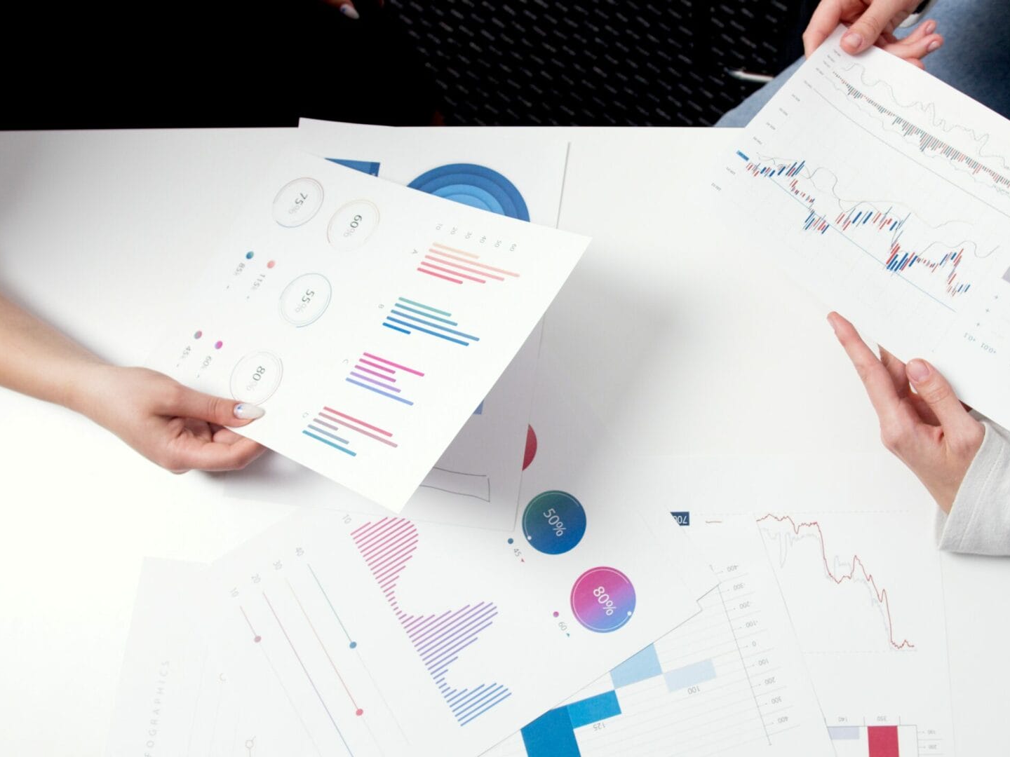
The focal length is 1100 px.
[request] For this image, determine the depth of the stacked infographic paper located at (366, 319).
[reply] The stacked infographic paper located at (366, 319) sits about 72.8 centimetres away.
[request] How far does the camera sit from the paper with bar chart located at (954, 236)?
[reply] It's roughly 73.5 centimetres from the lens.
[request] How far off is the spot at (552, 513) from whoever took this picture?
[reply] Somewhere near 75.1 centimetres.
[request] How far is the spot at (23, 315) from me, looking through this camera?
[reply] The camera is 79.0 centimetres from the spot at (23, 315).
[request] Please determine how far apart the paper with bar chart located at (954, 236) and the stacked infographic paper located at (366, 319) are.
[reply] approx 39.6 centimetres
[request] What's the range from the camera to the spot at (923, 120)?
[reply] 75.4 centimetres or so.
